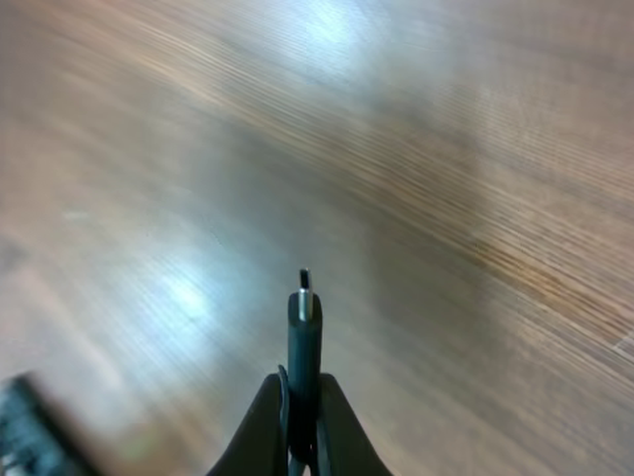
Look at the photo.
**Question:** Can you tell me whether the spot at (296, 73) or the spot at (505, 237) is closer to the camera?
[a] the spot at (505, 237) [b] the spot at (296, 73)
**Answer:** [a] the spot at (505, 237)

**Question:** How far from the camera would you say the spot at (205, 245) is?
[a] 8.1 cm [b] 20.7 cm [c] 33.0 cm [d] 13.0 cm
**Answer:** [c] 33.0 cm

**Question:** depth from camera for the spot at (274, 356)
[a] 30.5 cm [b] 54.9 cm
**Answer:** [a] 30.5 cm

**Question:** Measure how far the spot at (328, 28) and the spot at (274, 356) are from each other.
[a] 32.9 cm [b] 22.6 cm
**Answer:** [b] 22.6 cm

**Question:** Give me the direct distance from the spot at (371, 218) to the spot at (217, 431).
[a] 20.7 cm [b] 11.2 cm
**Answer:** [a] 20.7 cm

